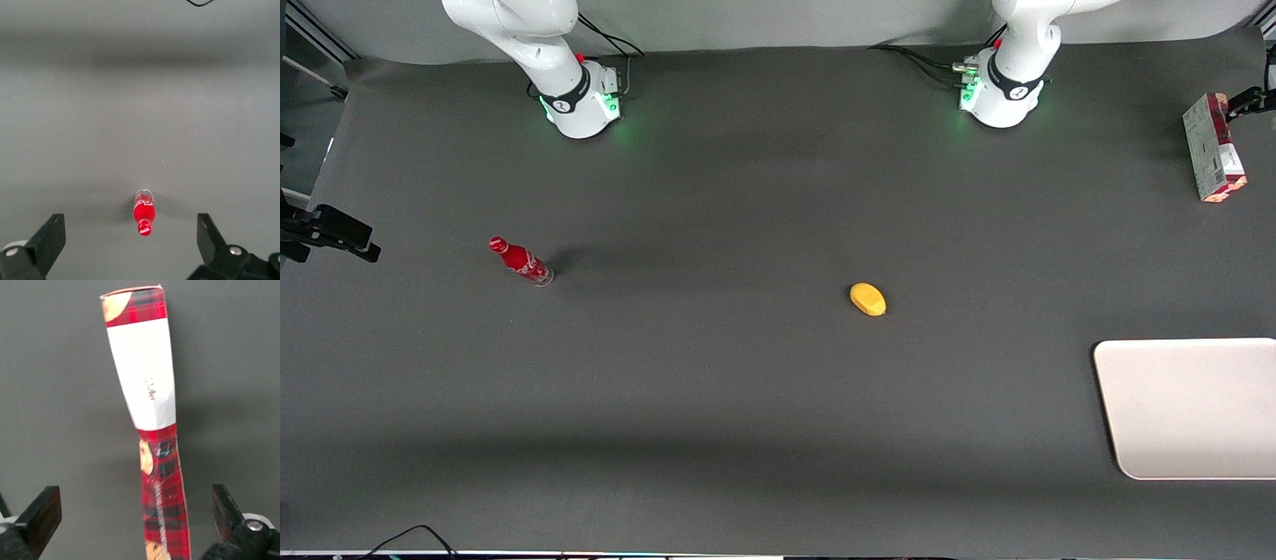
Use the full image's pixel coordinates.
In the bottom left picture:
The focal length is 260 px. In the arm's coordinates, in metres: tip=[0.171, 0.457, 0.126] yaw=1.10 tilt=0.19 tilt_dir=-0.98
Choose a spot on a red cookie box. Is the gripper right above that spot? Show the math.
Red cookie box: pixel (141, 366)
Going straight down, the gripper lands at: (140, 457)
Gap right in the image ≈ 0.002 m
Gap up in the image ≈ 0.069 m
Image right, in the arm's axes = (cos(yaw), sin(yaw)) = (cos(1.10), sin(1.10)) = (0.454, 0.891)
Image up, in the arm's axes = (-sin(yaw), cos(yaw)) = (-0.891, 0.454)
Move = gap right · image right + gap up · image up = 0.002 · (0.454, 0.891) + 0.069 · (-0.891, 0.454) = (-0.061, 0.033) m
Goal = tip + move = (0.171, 0.457) + (-0.061, 0.033) = (0.110, 0.490) m
Distance to move = √((-0.061)² + 0.033²) = 0.069 m
Lined up (within 0.02 m)? 0.069 ≥ 0.02, so no
